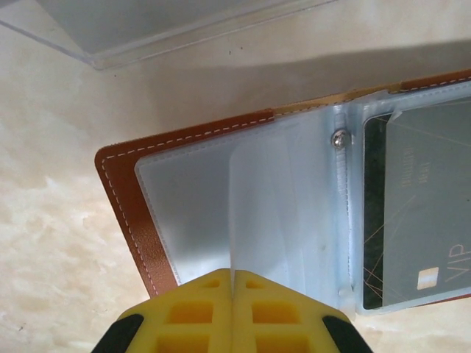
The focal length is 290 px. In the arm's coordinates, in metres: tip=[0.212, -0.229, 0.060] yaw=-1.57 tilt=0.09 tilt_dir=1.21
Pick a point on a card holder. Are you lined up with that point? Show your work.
Card holder: at (257, 193)
Where the gripper would land: (237, 244)
Gap right in the picture ≈ 0.007 m
Gap up in the picture ≈ 0.020 m
Picture right, in the arm's axes = (cos(yaw), sin(yaw)) = (cos(-1.57), sin(-1.57)) = (0.001, -1.000)
Picture up, in the arm's axes = (-sin(yaw), cos(yaw)) = (1.000, 0.001)
Move = gap right × picture right + gap up × picture up = 0.007 × (0.001, -1.000) + 0.020 × (1.000, 0.001) = (0.020, -0.007) m
New position = tip + move = (0.212, -0.229) + (0.020, -0.007) = (0.232, -0.236) m
Length of the move = √(0.020² + (-0.007)²) = 0.021 m
Lined up (within 0.02 m)? 0.021 ≥ 0.02, so no
